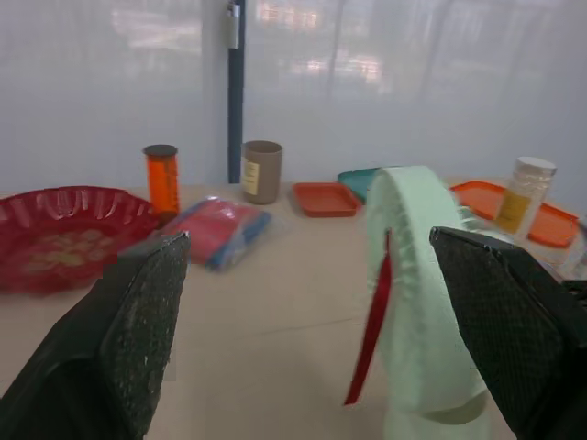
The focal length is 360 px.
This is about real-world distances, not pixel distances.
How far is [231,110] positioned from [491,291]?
2.353 ft

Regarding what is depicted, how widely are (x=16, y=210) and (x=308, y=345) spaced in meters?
0.43

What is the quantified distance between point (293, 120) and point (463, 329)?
0.76m

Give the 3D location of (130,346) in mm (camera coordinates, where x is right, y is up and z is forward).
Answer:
(-30, -23, 64)

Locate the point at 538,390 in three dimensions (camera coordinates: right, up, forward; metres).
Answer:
(0.043, -0.030, 0.062)

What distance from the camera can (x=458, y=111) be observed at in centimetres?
90.1

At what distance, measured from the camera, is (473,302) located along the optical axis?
3.22 inches

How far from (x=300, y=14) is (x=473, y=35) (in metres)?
0.42

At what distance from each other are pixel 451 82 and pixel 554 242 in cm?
46.6

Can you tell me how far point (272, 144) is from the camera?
0.64 m

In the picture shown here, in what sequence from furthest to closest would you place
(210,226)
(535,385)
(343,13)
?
(343,13) > (210,226) > (535,385)

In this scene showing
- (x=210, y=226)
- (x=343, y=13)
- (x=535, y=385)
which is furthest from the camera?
(x=343, y=13)

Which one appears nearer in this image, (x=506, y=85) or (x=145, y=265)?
(x=145, y=265)

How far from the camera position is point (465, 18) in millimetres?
807

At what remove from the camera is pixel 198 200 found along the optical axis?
61.3 cm

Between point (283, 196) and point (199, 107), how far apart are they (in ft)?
0.87

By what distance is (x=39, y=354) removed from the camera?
5.5 cm

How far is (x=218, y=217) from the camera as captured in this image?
1.720 feet

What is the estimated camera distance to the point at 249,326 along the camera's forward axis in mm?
387

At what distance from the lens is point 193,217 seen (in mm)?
522

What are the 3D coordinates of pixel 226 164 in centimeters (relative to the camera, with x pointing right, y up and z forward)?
(-15.5, 12.6, 80.4)

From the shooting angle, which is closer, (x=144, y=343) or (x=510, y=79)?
(x=144, y=343)
